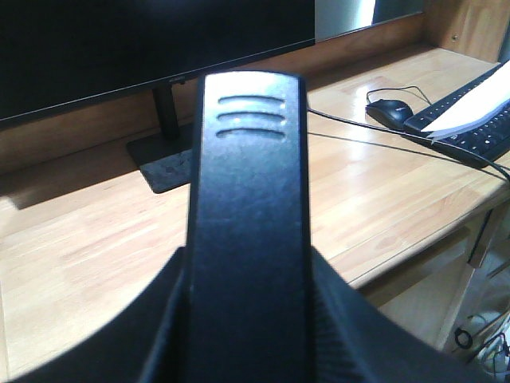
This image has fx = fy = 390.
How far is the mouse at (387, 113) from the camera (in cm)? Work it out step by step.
Physical size ≈ 5.6 cm
Edges: (381, 123), (396, 100)
Apparent size = √((396 - 381)² + (123 - 100)²) = 27 px
Distance from the camera = focal length · physical size / apparent size = 390 · 5.6 / 27 = 80.9 cm
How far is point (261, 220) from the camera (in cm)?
10.1
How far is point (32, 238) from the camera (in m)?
0.567
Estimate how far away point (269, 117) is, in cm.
11.3
